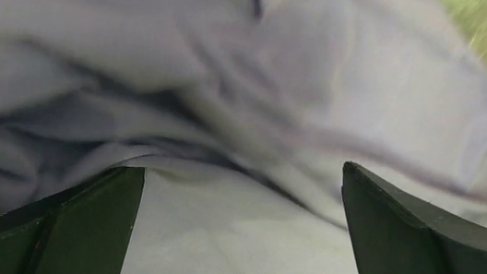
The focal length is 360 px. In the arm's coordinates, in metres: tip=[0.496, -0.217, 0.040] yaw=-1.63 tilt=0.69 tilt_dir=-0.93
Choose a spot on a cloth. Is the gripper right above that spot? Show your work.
Cloth: pixel (115, 48)
Spot straight below the gripper: (219, 148)
Gap right in the image ≈ -0.038 m
Gap up in the image ≈ 0.051 m
Image right, in the arm's axes = (cos(yaw), sin(yaw)) = (cos(-1.63), sin(-1.63)) = (-0.059, -0.998)
Image up, in the arm's axes = (-sin(yaw), cos(yaw)) = (0.998, -0.059)
Move = gap right × image right + gap up × image up = -0.038 × (-0.059, -0.998) + 0.051 × (0.998, -0.059) = (0.053, 0.035) m
Goal = tip + move = (0.496, -0.217) + (0.053, 0.035) = (0.549, -0.182) m
Length of the move = √(0.053² + 0.035²) = 0.064 m
Lined up (within 0.02 m)? 0.064 ≥ 0.02, so no
